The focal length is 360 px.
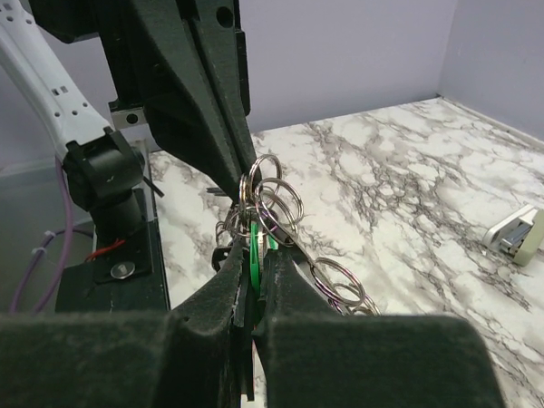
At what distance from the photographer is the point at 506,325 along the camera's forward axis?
0.371 m

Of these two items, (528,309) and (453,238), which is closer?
(528,309)

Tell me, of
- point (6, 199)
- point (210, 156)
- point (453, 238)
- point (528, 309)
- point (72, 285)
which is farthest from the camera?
point (6, 199)

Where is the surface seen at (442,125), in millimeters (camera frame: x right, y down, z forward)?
(367, -169, 754)

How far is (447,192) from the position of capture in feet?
1.848

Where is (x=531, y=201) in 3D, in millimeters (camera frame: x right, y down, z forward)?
(402, -3, 533)

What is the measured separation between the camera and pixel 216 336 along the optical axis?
62mm

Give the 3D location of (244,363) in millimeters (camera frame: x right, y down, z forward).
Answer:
(-8, 44, 98)

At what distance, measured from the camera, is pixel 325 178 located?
2.018 feet

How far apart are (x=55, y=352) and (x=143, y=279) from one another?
0.451 metres

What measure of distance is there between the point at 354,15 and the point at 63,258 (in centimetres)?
71.1

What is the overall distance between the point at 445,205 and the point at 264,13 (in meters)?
0.491

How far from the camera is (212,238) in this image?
509mm

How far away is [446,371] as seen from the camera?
29 mm

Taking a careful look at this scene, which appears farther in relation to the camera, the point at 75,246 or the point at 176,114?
the point at 75,246

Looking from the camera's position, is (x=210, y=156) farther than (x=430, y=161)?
No

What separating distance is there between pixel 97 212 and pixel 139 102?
1.044 feet

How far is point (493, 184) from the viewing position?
0.575 m

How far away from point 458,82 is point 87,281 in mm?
896

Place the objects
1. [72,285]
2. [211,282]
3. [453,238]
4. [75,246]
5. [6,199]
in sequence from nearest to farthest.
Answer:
[211,282] < [72,285] < [453,238] < [75,246] < [6,199]

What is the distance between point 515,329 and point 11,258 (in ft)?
2.082

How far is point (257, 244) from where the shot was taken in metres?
0.125

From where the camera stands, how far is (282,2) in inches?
27.08
